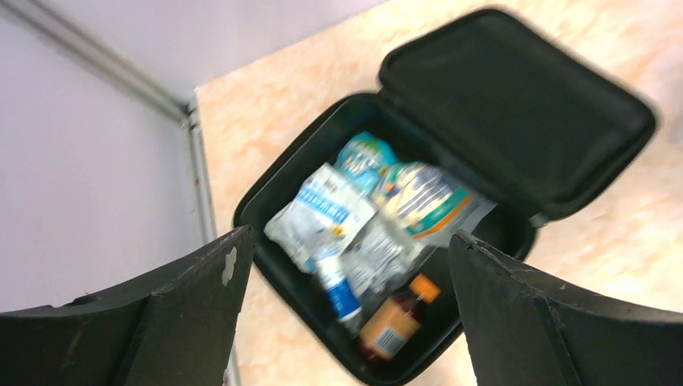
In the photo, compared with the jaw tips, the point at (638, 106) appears higher.
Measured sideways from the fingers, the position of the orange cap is 3 inches right.
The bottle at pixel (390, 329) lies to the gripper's right.
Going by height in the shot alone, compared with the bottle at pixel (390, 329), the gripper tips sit higher.
